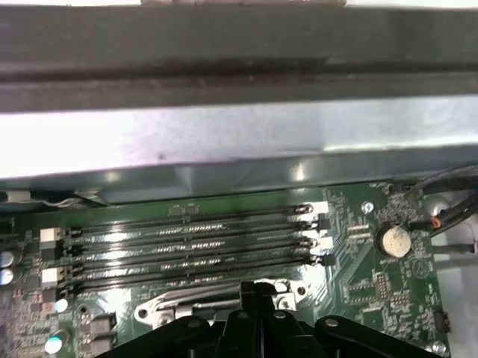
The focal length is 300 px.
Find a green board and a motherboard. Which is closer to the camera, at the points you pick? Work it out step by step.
Green board: pixel (387, 294), depth ~ 19.0 cm
Motherboard: pixel (95, 277), depth ~ 16.5 cm
Comparison: 16.5 < 19.0
Closer: motherboard
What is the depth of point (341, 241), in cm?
19.0
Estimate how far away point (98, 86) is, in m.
0.032
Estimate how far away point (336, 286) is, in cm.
18.6
